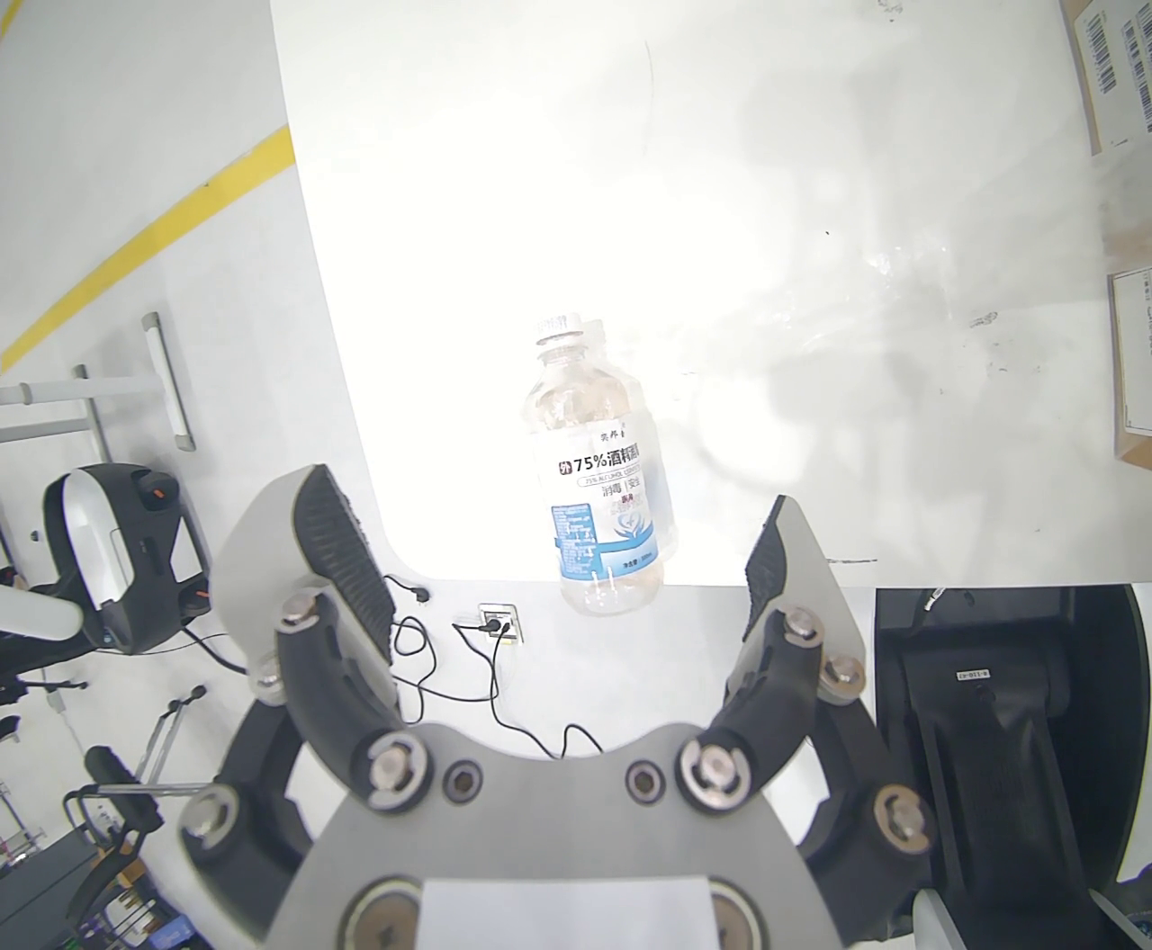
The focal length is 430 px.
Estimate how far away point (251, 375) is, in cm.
131.2
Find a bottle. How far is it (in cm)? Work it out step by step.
Position in the image: (578, 414)
Opposite edges: (558, 316), (622, 612)
Span in pixels = √((622 - 558)² + (612 - 316)²) = 303 px
True span ≈ 17.6 cm
Depth = focal length · true span / span in pixels = 430 · 17.6 / 303 = 25.0 cm
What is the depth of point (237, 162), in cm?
112.3
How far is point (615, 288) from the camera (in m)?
0.267
